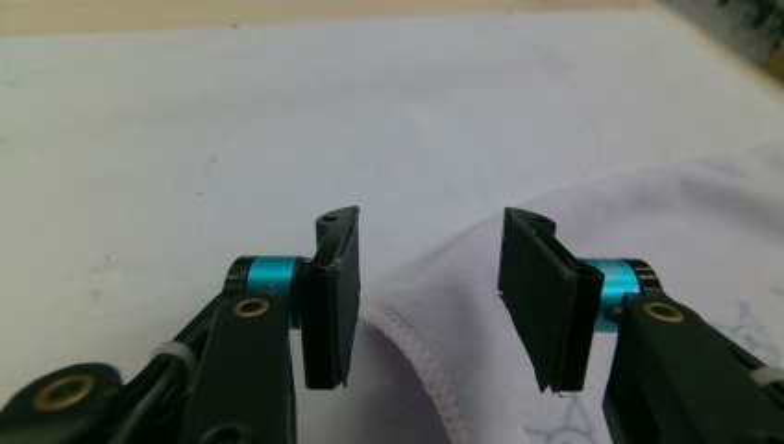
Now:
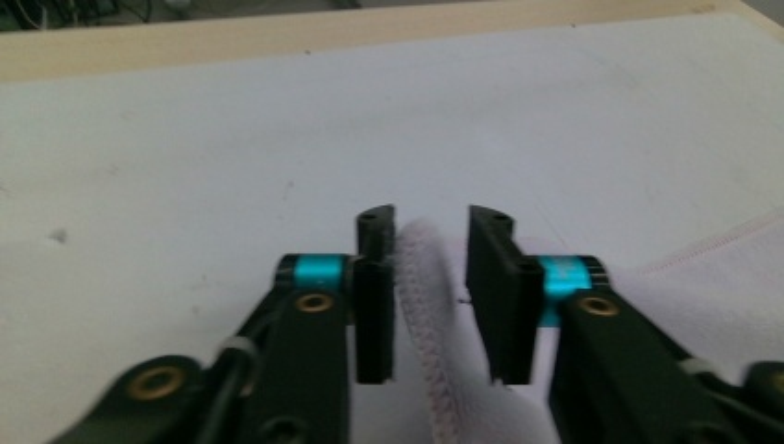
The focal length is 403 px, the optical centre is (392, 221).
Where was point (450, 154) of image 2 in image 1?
[386, 130]
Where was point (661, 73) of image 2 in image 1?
[590, 60]
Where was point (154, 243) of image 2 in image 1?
[47, 221]
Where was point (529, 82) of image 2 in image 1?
[466, 63]
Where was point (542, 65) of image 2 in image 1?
[479, 48]
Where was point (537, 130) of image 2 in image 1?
[473, 109]
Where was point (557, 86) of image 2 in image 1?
[493, 68]
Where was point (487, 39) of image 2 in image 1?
[424, 22]
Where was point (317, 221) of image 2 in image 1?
[241, 196]
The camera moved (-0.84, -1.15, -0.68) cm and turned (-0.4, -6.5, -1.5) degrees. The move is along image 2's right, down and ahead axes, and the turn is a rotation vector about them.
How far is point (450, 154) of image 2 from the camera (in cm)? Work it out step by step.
Match in image 1: (386, 130)
Lens distortion: small
Without the rotation = (386, 130) rotated by (0.4, 6.5, 1.5) degrees = (434, 127)
Shift in y = 127 - 154 = -27 px
Pixels from centre = 127 - 221 = -94 px
Depth = (focal length * move down - pixels from centre * move ahead) / shift = (403 * (-1.15) - (-94) * (-0.68)) / (-27) = (-463.45 - 63.92) / (-27) = -527.37 / (-27) = 19.5 cm
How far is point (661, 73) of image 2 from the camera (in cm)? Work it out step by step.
Match in image 1: (590, 60)
Lens distortion: small
Without the rotation = (590, 60) rotated by (0.4, 6.5, 1.5) degrees = (656, 52)
Shift in y = 52 - 73 = -21 px
Pixels from centre = 52 - 221 = -169 px
Depth = (focal length * move down - pixels from centre * move ahead) / shift = (403 * (-1.15) - (-169) * (-0.68)) / (-21) = (-463.45 - 114.92) / (-21) = -578.37 / (-21) = 27.5 cm
